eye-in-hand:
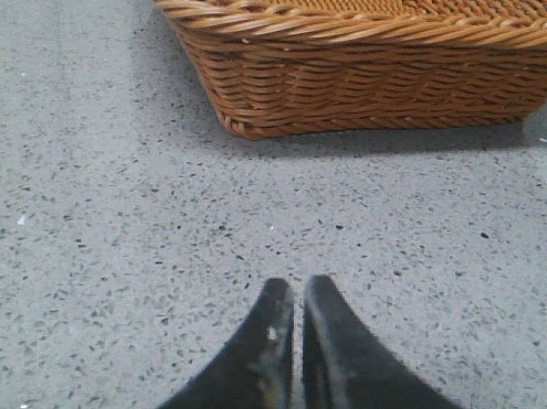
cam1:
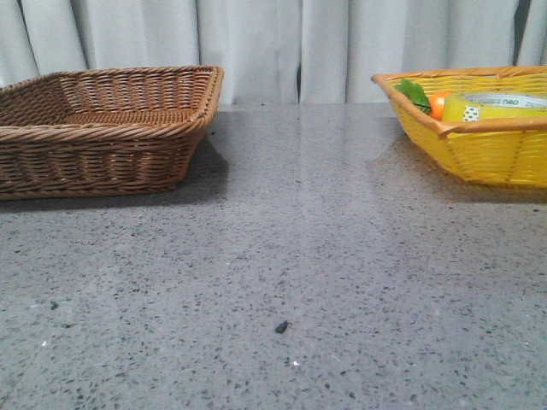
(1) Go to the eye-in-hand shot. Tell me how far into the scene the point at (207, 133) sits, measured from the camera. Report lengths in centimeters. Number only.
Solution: 25
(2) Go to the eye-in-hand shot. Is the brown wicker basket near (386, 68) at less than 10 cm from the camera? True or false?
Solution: False
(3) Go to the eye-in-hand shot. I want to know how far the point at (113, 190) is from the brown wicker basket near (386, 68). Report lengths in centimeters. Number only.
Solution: 12
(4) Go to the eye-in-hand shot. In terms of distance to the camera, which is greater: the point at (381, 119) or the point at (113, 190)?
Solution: point at (381, 119)
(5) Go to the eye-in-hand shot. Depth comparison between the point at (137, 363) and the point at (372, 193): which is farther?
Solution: point at (372, 193)
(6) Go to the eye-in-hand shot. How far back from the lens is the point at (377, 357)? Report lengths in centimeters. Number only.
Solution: 8
